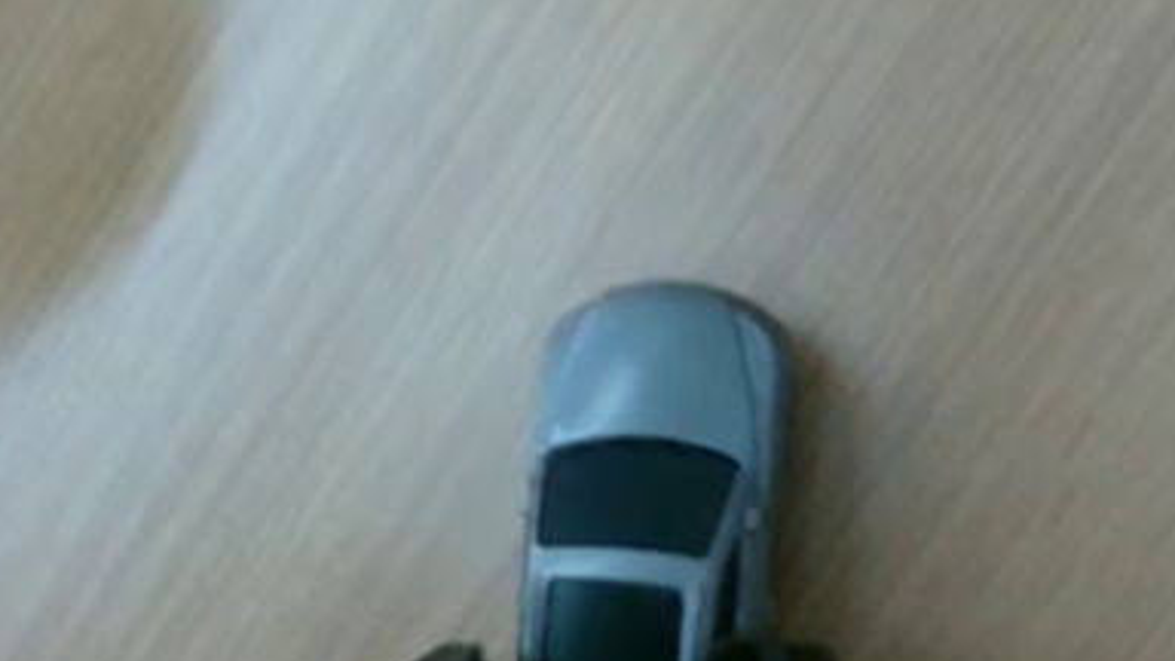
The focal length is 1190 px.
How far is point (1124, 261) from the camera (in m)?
0.125
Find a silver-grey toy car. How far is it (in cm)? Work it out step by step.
Pixel: (650, 515)
Opposite edges: (523, 600), (773, 621)
Span in pixels = sqrt((773 - 523)**2 + (621 - 600)**2) = 251 px
Actual span ~ 2.5 cm
Depth = focal length * actual span / span in pixels = 1190 * 2.5 / 251 = 11.9 cm
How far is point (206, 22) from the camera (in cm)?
16.2
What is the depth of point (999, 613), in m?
0.123
